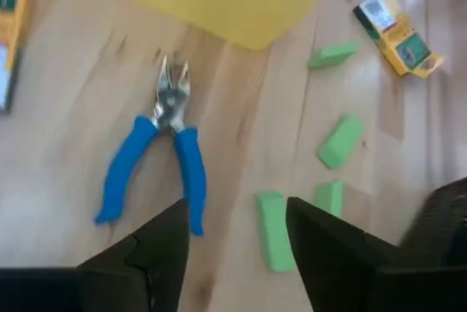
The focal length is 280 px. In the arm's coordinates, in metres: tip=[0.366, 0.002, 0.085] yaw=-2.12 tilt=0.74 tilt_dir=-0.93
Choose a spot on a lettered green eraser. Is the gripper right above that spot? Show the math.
Lettered green eraser: pixel (334, 152)
Where the gripper would land: (187, 228)
Error right in the picture ≈ 0.131 m
Error up in the picture ≈ 0.070 m
Picture right, in the arm's axes = (cos(yaw), sin(yaw)) = (cos(-2.12), sin(-2.12)) = (-0.522, -0.853)
Picture up, in the arm's axes = (-sin(yaw), cos(yaw)) = (0.853, -0.522)
Move = error right × picture right + error up × picture up = 0.131 × (-0.522, -0.853) + 0.070 × (0.853, -0.522) = (-0.009, -0.148) m
New position = tip + move = (0.366, 0.002) + (-0.009, -0.148) = (0.357, -0.146) m
Length of the move = √((-0.009)² + (-0.148)²) = 0.148 m
Lined up (within 0.02 m)? 0.148 ≥ 0.02, so no
